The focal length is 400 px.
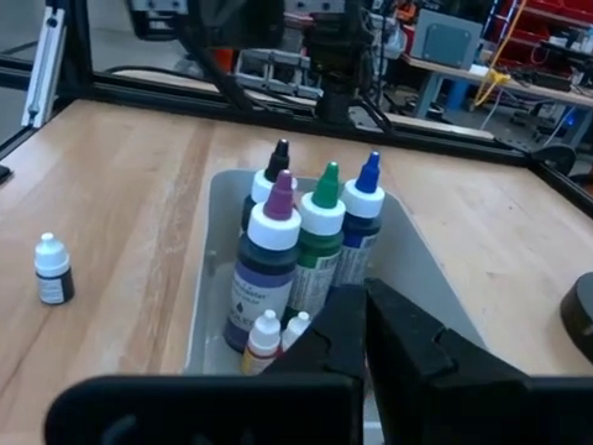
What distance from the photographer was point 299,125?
59.8 centimetres

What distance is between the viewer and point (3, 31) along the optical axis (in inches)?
117.54

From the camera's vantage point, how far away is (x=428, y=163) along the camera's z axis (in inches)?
23.51

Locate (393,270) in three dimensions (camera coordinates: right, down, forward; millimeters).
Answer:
(70, 34, 284)

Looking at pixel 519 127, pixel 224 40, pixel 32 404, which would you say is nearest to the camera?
pixel 32 404

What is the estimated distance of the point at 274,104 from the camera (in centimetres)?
62.4

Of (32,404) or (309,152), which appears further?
(309,152)

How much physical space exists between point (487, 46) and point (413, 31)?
1.561ft

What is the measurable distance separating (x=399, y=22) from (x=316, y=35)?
1.677 meters

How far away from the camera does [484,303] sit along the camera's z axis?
0.338 m

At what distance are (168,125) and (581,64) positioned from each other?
3.673m

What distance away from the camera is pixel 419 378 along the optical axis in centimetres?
6.0

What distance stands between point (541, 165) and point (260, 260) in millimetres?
630

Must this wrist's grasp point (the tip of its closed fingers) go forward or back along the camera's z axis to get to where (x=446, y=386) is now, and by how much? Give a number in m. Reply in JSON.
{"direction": "back", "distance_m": 0.055}

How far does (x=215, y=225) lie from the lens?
29.9 centimetres

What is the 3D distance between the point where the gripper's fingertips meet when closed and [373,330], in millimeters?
22

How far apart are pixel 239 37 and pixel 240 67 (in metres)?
1.937

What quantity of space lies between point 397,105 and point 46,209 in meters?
3.322

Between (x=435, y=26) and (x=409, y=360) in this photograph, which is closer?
(x=409, y=360)

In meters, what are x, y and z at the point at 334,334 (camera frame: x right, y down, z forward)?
(0.007, 0.020, 0.072)

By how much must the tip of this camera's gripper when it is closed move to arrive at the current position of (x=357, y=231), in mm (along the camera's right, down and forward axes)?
(22, -13, 152)

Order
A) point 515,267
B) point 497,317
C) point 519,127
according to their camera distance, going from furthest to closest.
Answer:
point 519,127, point 515,267, point 497,317

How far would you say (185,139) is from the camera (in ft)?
1.669

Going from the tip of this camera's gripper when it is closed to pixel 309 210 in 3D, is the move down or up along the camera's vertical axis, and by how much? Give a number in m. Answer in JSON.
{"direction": "up", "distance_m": 0.026}

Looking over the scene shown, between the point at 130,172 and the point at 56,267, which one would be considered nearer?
the point at 56,267

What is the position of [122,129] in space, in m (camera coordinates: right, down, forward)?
(-0.210, -0.113, 0.502)

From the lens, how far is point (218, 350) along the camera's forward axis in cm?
25.2
